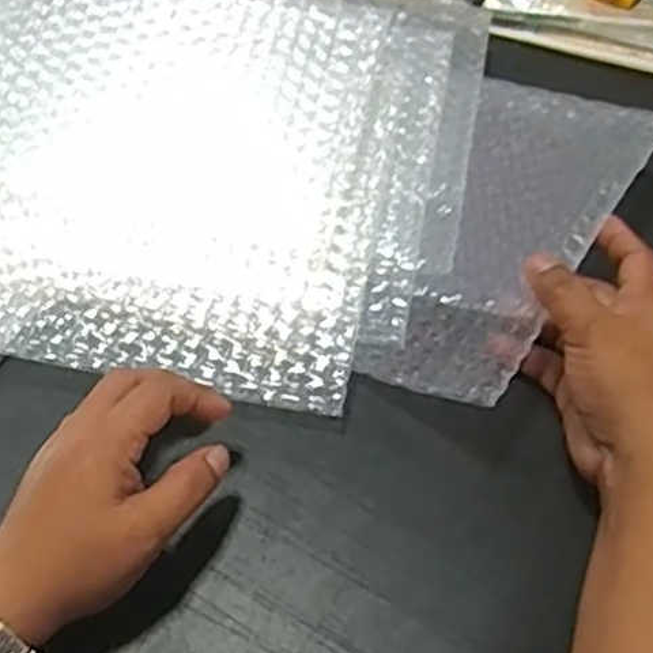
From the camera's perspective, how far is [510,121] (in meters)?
0.525

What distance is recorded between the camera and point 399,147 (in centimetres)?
50.4

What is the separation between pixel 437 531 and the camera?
0.403 metres

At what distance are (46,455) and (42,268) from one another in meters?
0.120

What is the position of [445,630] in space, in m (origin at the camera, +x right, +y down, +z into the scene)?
(0.051, 0.129, 0.375)

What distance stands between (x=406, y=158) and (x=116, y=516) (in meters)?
0.265

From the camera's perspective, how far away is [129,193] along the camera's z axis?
0.474 meters

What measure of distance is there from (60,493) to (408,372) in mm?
176

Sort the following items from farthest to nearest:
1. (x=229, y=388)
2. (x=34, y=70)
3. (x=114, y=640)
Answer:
1. (x=34, y=70)
2. (x=229, y=388)
3. (x=114, y=640)

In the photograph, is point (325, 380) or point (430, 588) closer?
point (430, 588)

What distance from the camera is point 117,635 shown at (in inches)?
15.00

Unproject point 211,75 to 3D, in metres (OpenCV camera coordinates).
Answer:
(-0.068, -0.148, 0.504)

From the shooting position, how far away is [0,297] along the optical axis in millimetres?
450

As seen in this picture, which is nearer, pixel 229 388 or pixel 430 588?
pixel 430 588

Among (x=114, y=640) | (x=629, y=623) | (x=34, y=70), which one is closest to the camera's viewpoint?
(x=629, y=623)

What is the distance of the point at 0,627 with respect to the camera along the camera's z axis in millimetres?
336

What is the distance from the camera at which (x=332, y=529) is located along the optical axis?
0.407 meters

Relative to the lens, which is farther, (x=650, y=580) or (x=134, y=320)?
(x=134, y=320)

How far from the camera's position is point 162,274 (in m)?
0.455

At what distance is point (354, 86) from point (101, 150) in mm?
151

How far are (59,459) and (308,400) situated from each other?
12.3 centimetres

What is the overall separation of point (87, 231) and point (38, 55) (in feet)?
0.419

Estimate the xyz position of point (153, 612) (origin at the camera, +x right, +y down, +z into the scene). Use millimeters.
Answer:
(-76, 126, 387)
